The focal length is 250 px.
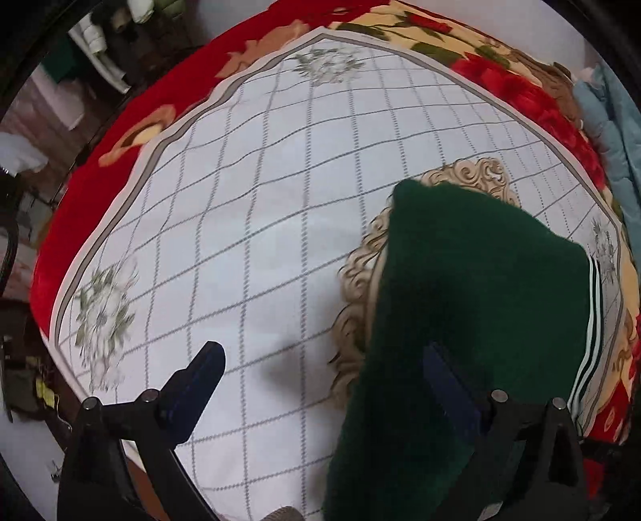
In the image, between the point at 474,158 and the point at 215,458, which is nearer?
the point at 215,458

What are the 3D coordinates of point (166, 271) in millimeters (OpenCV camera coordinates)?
(-156, 3, 208)

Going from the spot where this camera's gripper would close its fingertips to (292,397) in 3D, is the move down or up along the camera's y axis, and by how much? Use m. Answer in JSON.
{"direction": "down", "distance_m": 0.070}

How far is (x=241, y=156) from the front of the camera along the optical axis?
23.7 cm

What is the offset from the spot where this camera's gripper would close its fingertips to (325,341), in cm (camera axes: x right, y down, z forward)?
(0.2, 2.4, 6.0)

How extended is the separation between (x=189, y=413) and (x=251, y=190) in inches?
8.12

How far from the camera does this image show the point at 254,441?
16.8cm

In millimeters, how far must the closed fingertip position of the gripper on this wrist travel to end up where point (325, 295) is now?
70

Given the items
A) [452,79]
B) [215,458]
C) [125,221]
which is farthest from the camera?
[452,79]

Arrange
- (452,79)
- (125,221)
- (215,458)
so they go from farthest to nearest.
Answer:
(452,79) > (125,221) > (215,458)

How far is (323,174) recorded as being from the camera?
228mm

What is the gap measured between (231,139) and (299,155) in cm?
9.0

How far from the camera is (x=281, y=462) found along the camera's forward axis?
0.162 m

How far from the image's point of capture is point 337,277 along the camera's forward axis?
20.3cm

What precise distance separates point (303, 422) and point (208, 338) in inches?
4.28

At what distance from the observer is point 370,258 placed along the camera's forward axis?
207 millimetres

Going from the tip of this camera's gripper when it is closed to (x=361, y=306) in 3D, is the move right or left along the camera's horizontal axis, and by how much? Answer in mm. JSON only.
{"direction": "right", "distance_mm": 31}

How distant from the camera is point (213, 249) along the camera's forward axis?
211mm

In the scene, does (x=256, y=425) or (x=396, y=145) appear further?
(x=396, y=145)

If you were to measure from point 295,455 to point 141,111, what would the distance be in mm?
545

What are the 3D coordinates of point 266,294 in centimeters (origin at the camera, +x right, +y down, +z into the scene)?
(-4.8, 2.2, 20.0)

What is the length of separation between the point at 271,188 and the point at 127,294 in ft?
0.642

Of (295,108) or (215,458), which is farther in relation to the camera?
(295,108)

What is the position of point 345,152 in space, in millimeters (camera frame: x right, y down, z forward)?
(23, -123, 235)

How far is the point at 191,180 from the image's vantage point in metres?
0.233

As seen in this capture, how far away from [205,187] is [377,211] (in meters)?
0.180

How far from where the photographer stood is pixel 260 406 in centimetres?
17.6
